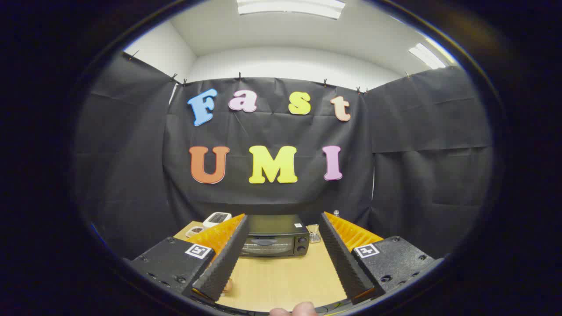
Q: Estimate how far point (169, 175) lies from the black toaster oven at (274, 237) in the physical scene. Report lengths in cm. Answer in JSON.
A: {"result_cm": 95.4}
Q: Tell me which of point (228, 147) and the black toaster oven at (274, 237) sits nearer to the lens. Answer in JSON.
A: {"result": "black toaster oven at (274, 237)"}
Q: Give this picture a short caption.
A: Gripper facing colorful letters on black curtains
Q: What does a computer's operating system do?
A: It manages the computer's hardware and lets other programs run on it.
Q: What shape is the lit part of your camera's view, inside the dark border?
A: It is a wide, rounded oval.
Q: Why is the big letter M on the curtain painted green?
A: It's yellow, not green.
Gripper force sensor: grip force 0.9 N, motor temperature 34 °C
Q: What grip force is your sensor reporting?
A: 0.9 N
Q: What's the depth of point (267, 74) in this frame? Report lengths in cm. Answer in JSON.
A: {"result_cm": 111.0}
